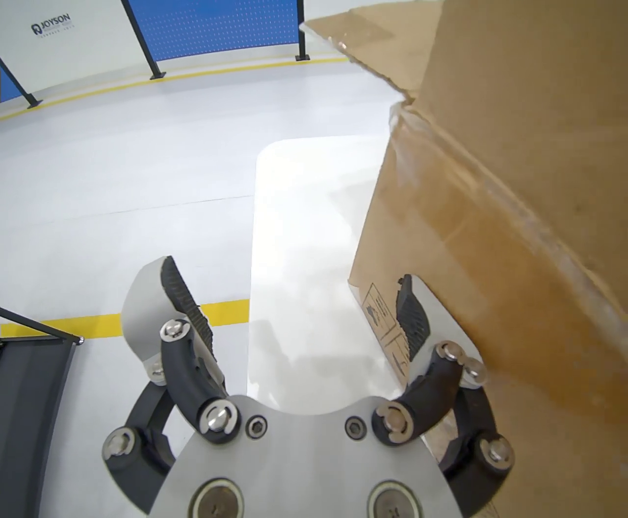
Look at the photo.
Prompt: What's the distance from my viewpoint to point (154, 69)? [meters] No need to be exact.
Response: Its depth is about 2.09 meters.

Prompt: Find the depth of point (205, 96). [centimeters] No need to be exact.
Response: Roughly 185 centimeters from the viewpoint.

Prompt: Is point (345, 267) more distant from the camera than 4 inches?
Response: yes

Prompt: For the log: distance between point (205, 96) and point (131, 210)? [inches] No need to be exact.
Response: The distance is about 49 inches.

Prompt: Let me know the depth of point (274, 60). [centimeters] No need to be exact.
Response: Estimated at 217 centimeters.

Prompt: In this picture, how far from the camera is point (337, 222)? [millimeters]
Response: The camera is 272 millimeters from point (337, 222).

